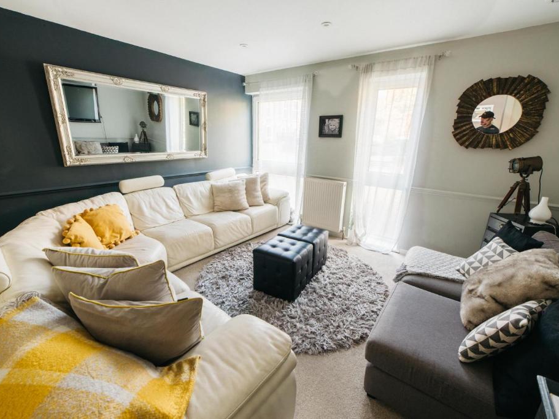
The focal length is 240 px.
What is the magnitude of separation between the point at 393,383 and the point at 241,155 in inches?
156

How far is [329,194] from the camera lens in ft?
11.7

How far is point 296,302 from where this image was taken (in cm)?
218

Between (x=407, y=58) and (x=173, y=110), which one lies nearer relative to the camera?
(x=407, y=58)

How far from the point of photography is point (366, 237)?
3.46m

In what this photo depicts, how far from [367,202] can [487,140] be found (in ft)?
4.59

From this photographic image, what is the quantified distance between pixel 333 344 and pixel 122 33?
367 centimetres

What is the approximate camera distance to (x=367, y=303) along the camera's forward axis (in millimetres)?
2194

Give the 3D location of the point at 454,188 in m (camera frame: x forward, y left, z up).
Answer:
(2.79, -2.03, 0.24)

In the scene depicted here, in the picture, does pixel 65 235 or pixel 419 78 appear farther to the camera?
pixel 419 78

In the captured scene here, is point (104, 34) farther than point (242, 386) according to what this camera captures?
Yes

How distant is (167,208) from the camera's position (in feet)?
9.95

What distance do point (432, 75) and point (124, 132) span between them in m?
3.65

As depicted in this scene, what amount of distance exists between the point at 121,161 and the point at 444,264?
3599mm

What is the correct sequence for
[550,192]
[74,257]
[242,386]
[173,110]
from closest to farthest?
[242,386] < [74,257] < [550,192] < [173,110]

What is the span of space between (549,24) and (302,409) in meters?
3.69

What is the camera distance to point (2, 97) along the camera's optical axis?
7.03 feet

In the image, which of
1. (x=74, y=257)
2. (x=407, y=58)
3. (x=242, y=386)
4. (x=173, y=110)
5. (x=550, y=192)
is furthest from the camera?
(x=173, y=110)

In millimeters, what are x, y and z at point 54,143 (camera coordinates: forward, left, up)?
(2460, 2333, 690)

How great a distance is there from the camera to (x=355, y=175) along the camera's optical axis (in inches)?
132

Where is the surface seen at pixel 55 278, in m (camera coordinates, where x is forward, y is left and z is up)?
(1.02, 0.97, -0.30)

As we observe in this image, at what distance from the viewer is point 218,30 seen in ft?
7.99

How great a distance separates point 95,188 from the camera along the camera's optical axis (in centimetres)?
279
